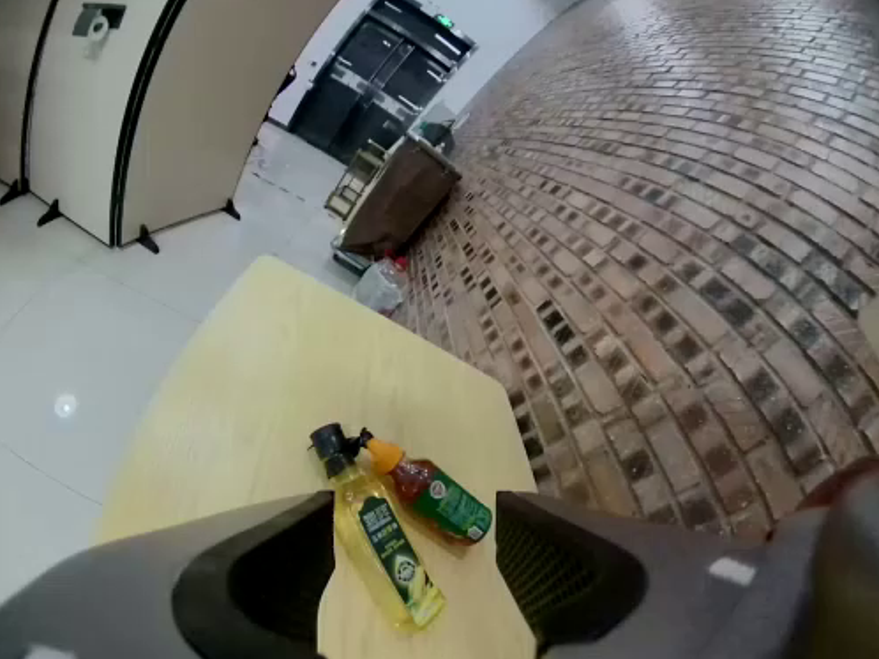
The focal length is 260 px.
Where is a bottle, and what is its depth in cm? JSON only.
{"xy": [422, 484], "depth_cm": 26.1}
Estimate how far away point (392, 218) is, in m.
1.624
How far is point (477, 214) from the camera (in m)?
1.258
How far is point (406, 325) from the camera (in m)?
1.378
